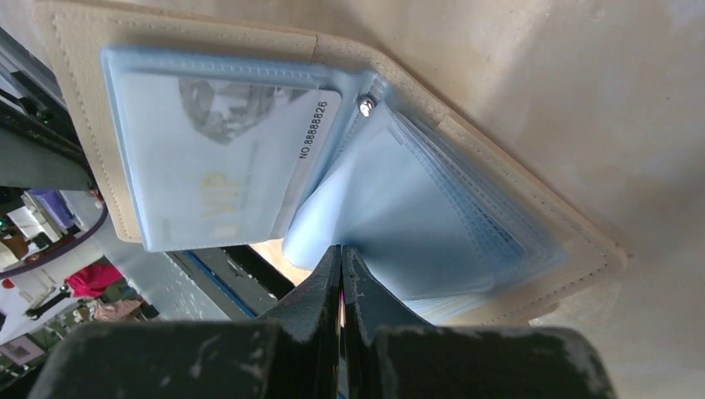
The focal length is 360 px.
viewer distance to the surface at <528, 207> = 9.6 centimeters
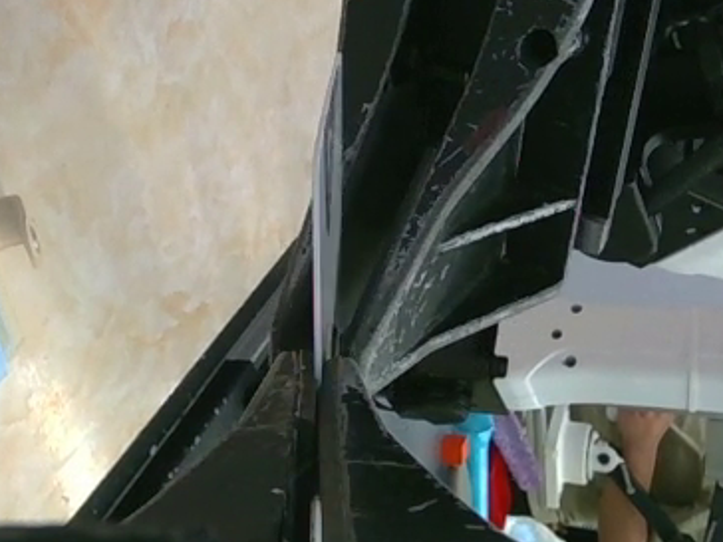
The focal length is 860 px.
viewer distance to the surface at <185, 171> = 46.9 centimeters
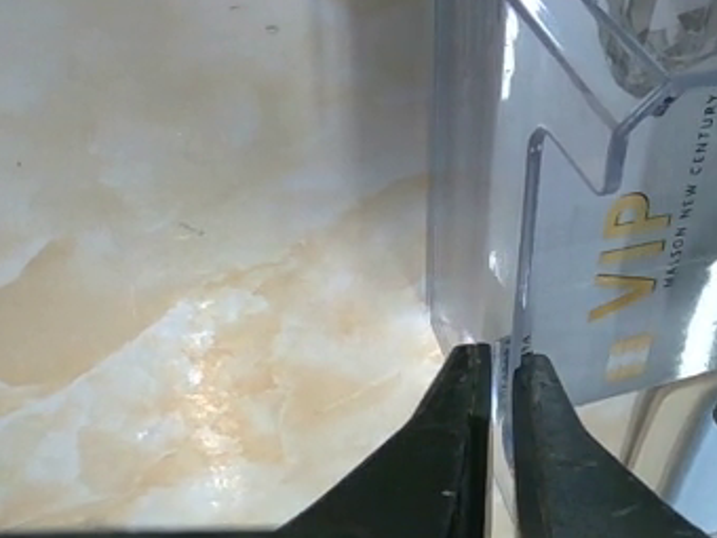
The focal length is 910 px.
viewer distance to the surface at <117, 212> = 15.4 centimeters
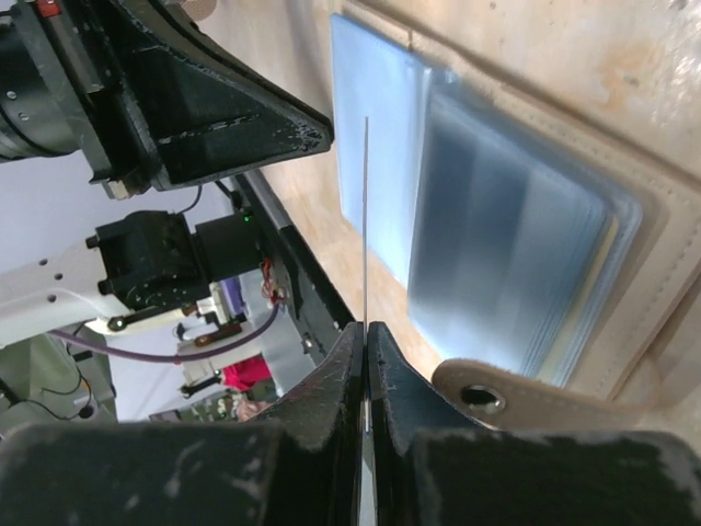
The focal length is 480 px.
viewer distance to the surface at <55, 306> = 41.8 centimeters
